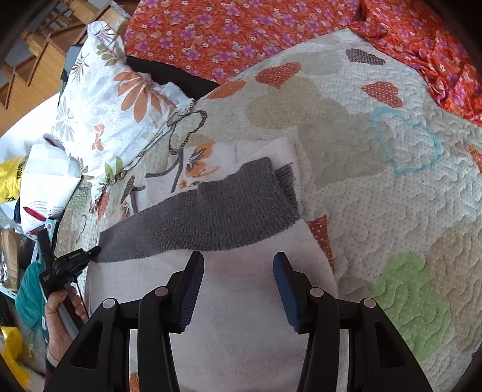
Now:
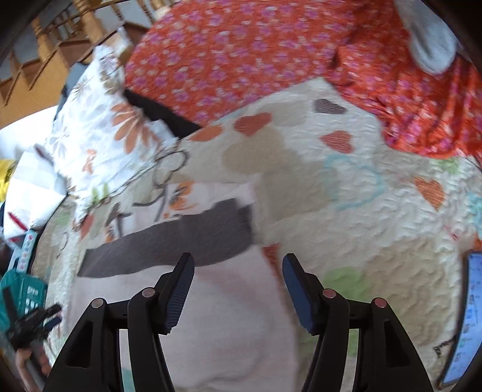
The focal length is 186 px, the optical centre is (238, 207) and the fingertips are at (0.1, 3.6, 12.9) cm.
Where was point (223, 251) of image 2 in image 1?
[253, 229]
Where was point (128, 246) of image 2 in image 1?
[141, 225]
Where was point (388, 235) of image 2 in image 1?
[451, 212]
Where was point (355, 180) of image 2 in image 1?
[410, 139]
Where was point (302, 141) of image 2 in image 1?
[341, 91]
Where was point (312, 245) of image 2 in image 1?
[370, 220]
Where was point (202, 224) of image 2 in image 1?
[225, 193]
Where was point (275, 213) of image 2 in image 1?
[319, 176]
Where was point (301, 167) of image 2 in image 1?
[344, 120]
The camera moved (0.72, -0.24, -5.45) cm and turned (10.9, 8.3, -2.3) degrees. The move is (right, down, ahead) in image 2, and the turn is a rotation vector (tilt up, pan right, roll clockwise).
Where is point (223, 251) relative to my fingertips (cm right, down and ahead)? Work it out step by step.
In image 1: (253, 229)
Lens distortion: too large to triangulate
Depth by eye ≈ 22.4 cm
Right of the camera ≈ -1.8 cm
Down from the camera ≈ 5.5 cm
Offset = (right, down, depth) − fingertips = (-1.8, 5.5, 22.4) − (0.1, 3.6, 12.9) = (-1.9, 1.9, 9.5) cm
Between the fingers? no
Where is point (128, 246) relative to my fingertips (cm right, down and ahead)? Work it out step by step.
In image 1: (141, 225)
Lens distortion: too large to triangulate
Depth by eye ≈ 27.6 cm
Right of the camera ≈ -19.0 cm
Down from the camera ≈ 6.8 cm
Offset = (right, down, depth) − fingertips = (-19.0, 6.8, 27.6) − (0.1, 3.6, 12.9) = (-19.1, 3.2, 14.7) cm
Between the fingers? no
